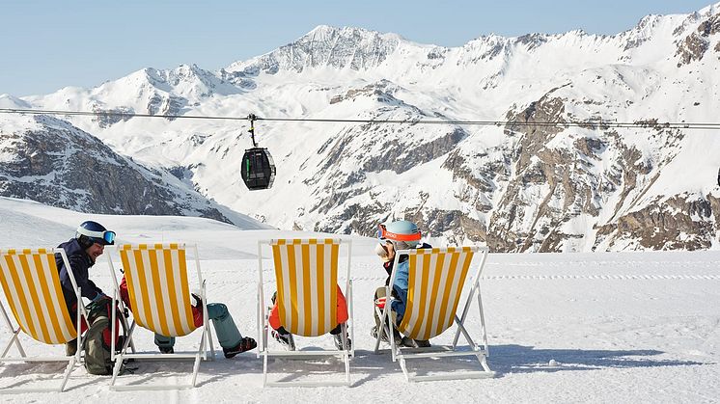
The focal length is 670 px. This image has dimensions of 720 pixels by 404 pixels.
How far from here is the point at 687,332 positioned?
7.95m

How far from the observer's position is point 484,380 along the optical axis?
5.88 m

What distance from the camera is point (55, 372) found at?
6.26 meters

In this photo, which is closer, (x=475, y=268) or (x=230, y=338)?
(x=230, y=338)

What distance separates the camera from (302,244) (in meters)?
5.85

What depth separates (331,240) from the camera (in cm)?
573

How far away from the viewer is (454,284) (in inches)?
243

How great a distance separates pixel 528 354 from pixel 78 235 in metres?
4.67

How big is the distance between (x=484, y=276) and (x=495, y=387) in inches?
389

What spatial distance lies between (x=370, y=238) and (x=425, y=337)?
1319 inches

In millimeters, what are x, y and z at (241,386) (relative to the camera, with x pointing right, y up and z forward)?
(-1019, -1589, 5789)

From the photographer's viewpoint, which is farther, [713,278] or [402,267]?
[713,278]

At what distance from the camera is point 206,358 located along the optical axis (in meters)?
6.20

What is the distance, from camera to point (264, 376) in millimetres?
5793

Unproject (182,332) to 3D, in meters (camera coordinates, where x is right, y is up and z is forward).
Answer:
(-1.64, -1.21, 6.23)

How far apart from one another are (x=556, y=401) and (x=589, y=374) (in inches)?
35.5

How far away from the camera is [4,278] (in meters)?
5.95

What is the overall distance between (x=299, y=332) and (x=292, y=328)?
0.09 metres

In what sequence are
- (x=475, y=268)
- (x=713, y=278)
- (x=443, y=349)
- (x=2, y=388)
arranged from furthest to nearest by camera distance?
(x=475, y=268)
(x=713, y=278)
(x=443, y=349)
(x=2, y=388)

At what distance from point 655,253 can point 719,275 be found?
21.8ft

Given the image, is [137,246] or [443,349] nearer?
[137,246]

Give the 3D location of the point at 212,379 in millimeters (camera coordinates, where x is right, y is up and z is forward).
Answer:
(-1314, -1585, 5996)

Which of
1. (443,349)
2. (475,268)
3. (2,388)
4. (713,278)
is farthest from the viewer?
(475,268)
